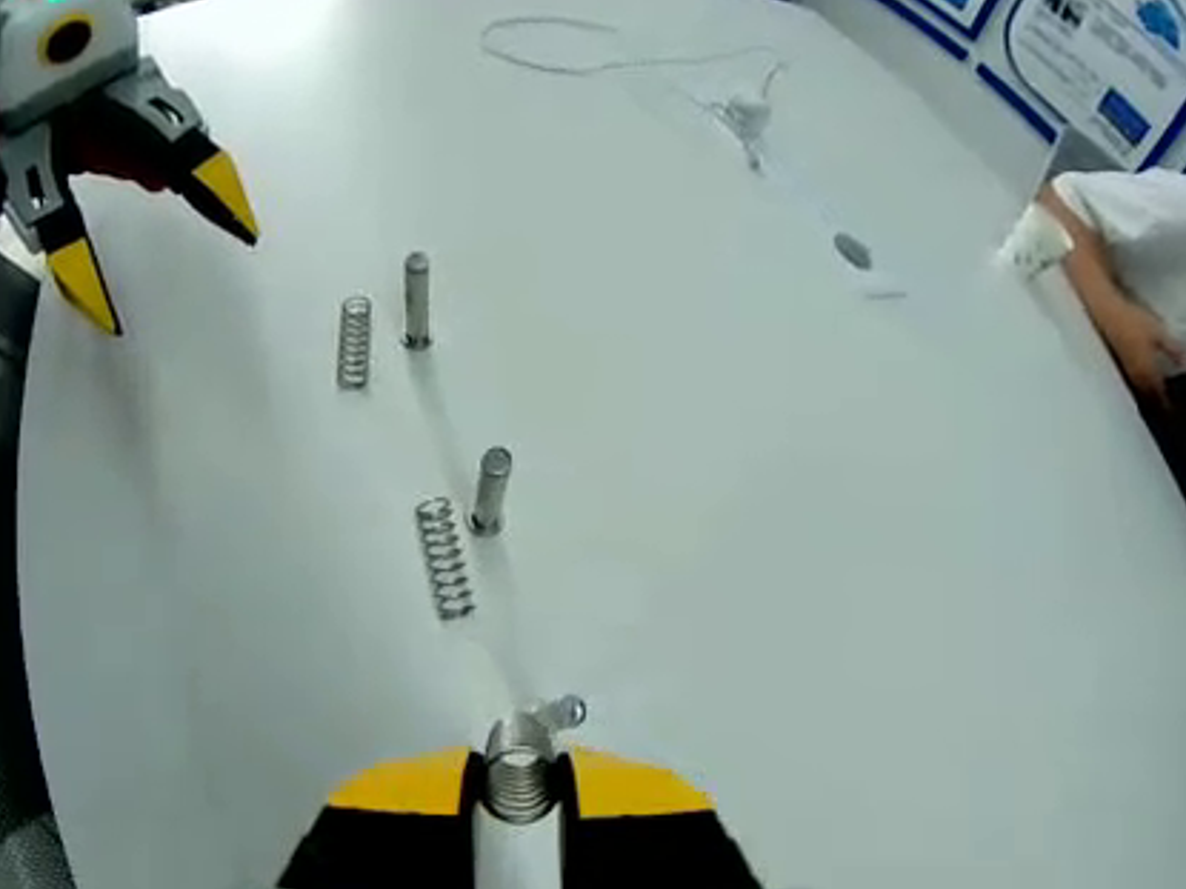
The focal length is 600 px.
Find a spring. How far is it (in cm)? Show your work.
Location: (444, 555)
Edge pixels: (432, 498), (458, 618)
Size in pixels = √((458 − 432)² + (618 − 498)²) = 123 px
Actual size ≈ 5.5 cm
Depth = focal length × actual size / size in pixels = 600 × 5.5 / 123 = 26.8 cm
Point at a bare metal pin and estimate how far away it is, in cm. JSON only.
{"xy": [495, 464], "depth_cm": 21.9}
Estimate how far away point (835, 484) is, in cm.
30.8
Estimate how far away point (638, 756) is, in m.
0.231
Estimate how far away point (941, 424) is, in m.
0.347
